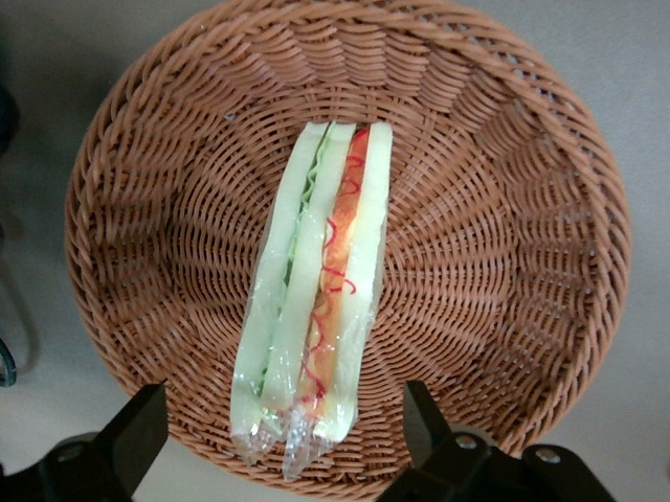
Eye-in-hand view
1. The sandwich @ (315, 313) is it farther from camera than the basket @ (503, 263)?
Nope.
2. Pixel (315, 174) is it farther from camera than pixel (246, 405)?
Yep.
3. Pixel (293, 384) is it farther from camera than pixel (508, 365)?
Nope.
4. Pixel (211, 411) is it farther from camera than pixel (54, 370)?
Nope.
